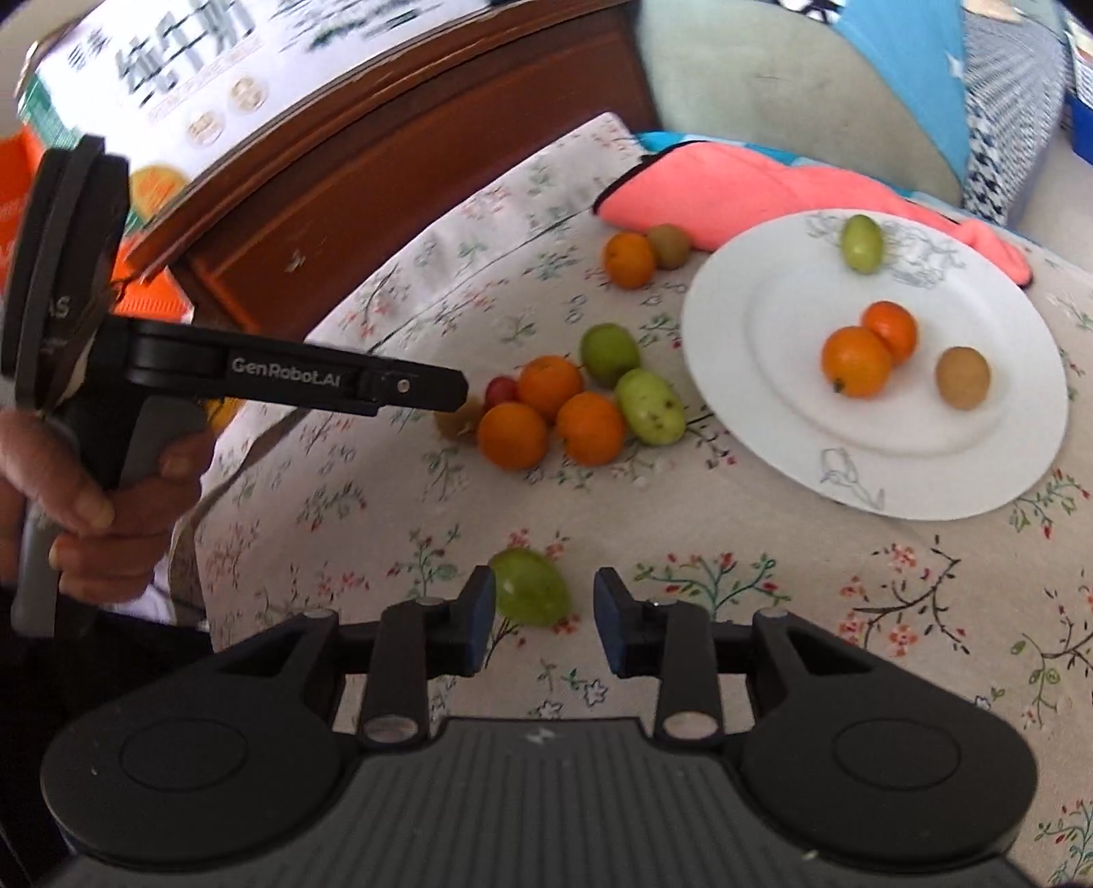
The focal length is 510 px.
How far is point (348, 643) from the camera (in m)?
0.085
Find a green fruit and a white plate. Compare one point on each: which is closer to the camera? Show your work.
Green fruit: at (650, 408), depth ≈ 20.5 cm
White plate: at (776, 291), depth ≈ 23.8 cm
Compare the depths: 20.5 < 23.8
Closer to the camera: green fruit
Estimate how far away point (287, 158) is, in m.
0.273
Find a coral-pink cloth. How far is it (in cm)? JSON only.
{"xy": [715, 189], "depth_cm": 28.2}
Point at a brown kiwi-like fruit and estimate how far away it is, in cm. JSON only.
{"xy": [962, 371], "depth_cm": 15.3}
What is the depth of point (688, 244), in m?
0.282
